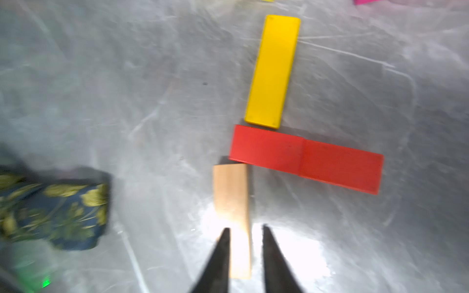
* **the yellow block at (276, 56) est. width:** 2.9 cm
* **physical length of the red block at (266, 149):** 5.9 cm
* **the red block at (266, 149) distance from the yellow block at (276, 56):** 7.5 cm
